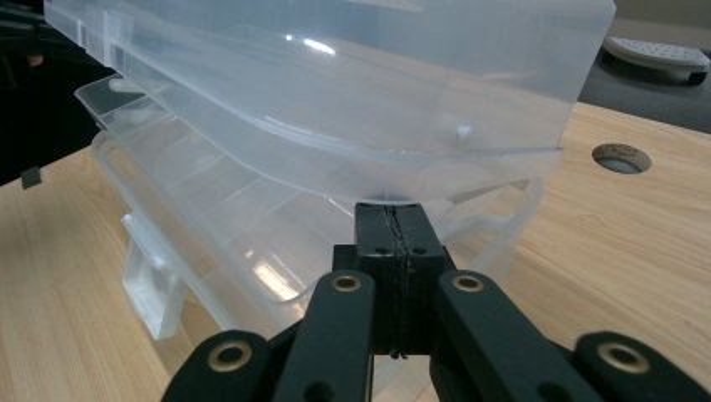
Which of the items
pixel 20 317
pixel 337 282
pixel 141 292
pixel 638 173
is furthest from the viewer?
pixel 638 173

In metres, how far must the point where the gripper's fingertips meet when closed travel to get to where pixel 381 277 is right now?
0.03

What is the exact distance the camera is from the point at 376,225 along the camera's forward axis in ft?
0.30

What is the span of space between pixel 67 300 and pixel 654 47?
6.546ft

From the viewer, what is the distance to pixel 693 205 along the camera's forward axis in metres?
0.31

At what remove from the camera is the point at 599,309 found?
25.2 centimetres

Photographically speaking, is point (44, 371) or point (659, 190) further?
point (659, 190)

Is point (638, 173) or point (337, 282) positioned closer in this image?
point (337, 282)

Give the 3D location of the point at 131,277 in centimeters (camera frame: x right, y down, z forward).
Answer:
(-15.5, 5.3, 25.2)

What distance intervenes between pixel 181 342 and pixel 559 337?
0.878 ft

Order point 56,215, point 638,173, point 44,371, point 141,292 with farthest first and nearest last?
point 56,215 → point 638,173 → point 44,371 → point 141,292

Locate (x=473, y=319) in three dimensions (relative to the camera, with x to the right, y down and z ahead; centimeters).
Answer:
(2.0, 2.0, 6.2)

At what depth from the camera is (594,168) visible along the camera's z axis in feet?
1.16

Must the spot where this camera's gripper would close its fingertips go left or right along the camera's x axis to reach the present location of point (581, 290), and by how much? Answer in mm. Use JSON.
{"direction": "right", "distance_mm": 156}

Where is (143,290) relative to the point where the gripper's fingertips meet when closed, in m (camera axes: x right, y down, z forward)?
(-0.149, 0.053, 0.128)

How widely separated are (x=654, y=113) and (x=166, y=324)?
1717mm

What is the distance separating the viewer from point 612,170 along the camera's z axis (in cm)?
35.0

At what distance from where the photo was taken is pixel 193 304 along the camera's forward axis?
0.970 ft

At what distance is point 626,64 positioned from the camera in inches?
63.86

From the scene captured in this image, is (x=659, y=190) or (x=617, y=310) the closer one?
(x=617, y=310)

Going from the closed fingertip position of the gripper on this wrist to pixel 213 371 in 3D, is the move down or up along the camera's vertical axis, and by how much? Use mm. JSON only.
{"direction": "down", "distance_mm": 19}

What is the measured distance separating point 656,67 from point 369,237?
6.336 feet

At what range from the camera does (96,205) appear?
1.337ft

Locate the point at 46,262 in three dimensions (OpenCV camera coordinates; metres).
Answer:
(-0.299, 0.060, 0.350)

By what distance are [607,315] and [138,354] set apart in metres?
0.34

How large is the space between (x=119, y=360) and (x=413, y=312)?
0.916ft

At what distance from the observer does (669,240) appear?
0.28 metres
